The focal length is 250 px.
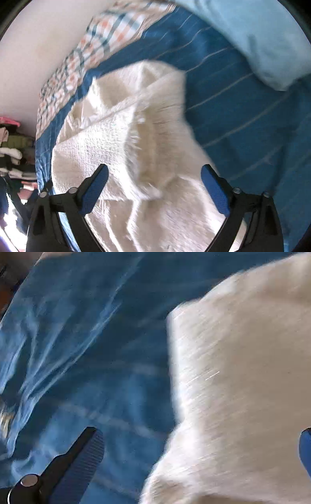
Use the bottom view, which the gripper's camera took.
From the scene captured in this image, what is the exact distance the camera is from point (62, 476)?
0.08m

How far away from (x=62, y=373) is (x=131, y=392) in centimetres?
11.9

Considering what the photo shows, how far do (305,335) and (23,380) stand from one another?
40.2 centimetres

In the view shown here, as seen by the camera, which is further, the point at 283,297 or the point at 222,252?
the point at 222,252

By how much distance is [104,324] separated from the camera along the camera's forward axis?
32.5cm

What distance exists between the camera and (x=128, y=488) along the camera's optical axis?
232 mm

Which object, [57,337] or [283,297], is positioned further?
[57,337]

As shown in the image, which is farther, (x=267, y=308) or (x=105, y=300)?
(x=105, y=300)

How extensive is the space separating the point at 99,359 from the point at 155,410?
0.10m

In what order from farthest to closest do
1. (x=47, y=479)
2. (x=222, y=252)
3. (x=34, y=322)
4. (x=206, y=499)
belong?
(x=34, y=322)
(x=222, y=252)
(x=206, y=499)
(x=47, y=479)

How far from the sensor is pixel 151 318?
0.954ft

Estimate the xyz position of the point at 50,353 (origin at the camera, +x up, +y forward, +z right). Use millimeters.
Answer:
(35, 358, -164)

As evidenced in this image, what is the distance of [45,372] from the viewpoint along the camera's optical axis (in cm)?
34.7

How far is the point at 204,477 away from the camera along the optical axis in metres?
0.17

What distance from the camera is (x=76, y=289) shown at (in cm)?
40.0

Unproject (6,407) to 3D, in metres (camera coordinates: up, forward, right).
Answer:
(-0.056, 0.370, -0.261)

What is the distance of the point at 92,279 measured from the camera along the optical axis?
39.0 centimetres

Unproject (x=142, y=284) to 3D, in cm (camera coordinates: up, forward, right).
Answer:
(12.9, 32.5, -2.1)

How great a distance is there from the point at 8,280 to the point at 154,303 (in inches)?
68.06

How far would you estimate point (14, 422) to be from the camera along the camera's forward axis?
1.143 feet

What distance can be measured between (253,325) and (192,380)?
7.4 centimetres

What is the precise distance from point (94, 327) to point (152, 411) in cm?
15.2

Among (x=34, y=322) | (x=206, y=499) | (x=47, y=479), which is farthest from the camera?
(x=34, y=322)
